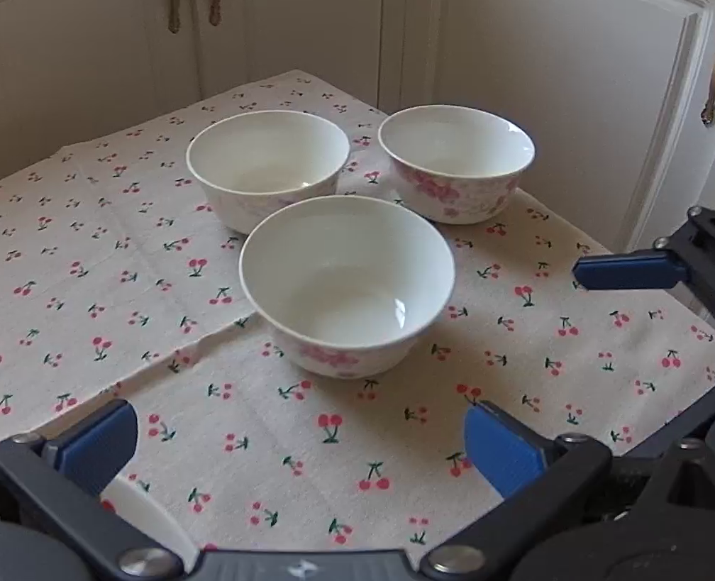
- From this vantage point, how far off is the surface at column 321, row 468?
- 0.241 meters
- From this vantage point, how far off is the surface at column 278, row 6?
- 0.751 meters
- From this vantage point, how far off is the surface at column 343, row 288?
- 0.320 meters
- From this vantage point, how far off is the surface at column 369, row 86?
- 0.992 meters
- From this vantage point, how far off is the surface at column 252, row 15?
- 0.732 meters
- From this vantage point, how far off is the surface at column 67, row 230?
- 0.359 meters
